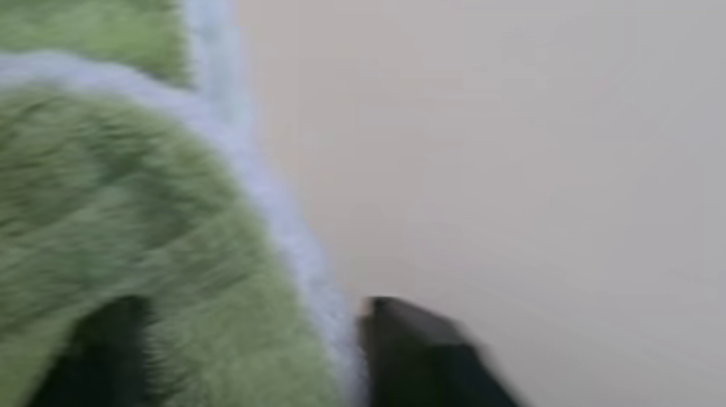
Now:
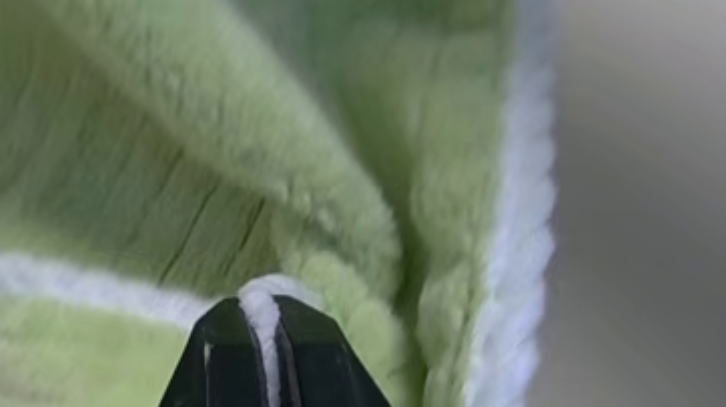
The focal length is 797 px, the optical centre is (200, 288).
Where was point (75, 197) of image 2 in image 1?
out of view
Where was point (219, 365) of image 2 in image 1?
on the gripper
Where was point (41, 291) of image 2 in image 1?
out of view
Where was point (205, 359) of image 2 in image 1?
on the gripper
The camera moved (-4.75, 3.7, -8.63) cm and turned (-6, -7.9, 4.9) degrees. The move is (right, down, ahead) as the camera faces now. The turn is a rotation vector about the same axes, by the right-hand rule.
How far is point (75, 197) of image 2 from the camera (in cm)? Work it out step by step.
Match in image 1: out of view, so can't triangulate
Depth by eye ≈ 18.3 cm
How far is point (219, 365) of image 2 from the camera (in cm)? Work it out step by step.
Match in image 1: it moves with the camera, so can't triangulate
Depth by eye ≈ 10.3 cm
